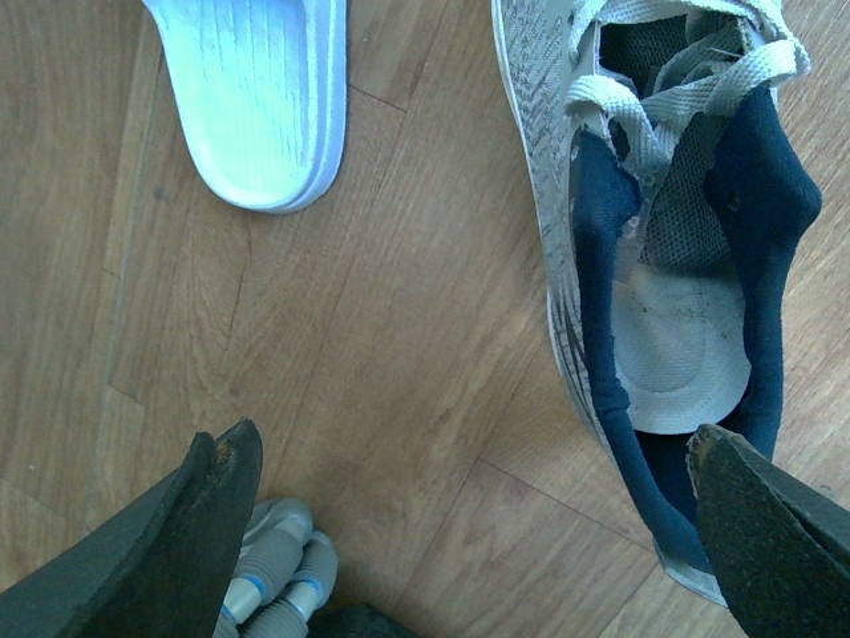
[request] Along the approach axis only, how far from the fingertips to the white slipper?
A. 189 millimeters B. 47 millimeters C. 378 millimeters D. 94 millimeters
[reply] A
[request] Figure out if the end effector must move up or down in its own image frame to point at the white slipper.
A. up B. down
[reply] A
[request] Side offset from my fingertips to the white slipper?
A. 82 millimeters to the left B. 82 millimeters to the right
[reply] A
